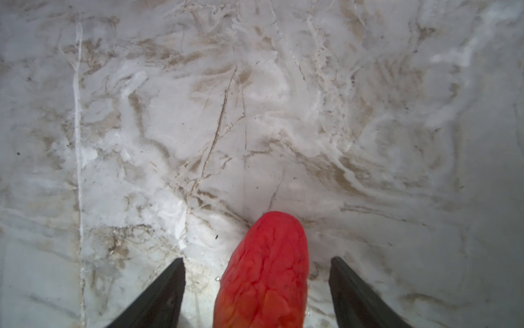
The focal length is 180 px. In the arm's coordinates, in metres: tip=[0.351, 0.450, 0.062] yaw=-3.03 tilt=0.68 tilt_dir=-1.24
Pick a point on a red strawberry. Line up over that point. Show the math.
Red strawberry: pixel (263, 272)
Where the gripper would land: (256, 267)
Offset right in the image ≈ 0.004 m
Offset up in the image ≈ -0.002 m
Image right, in the arm's axes = (cos(yaw), sin(yaw)) = (cos(-3.03), sin(-3.03)) = (-0.994, -0.111)
Image up, in the arm's axes = (-sin(yaw), cos(yaw)) = (0.111, -0.994)
Move = offset right × image right + offset up × image up = 0.004 × (-0.994, -0.111) + (-0.002) × (0.111, -0.994) = (-0.004, 0.002) m
Goal = tip + move = (0.351, 0.450) + (-0.004, 0.002) = (0.347, 0.452) m
Length of the move = √((-0.004)² + 0.002²) = 0.004 m
Lined up before the move (within 0.02 m)? 0.004 < 0.02, so yes
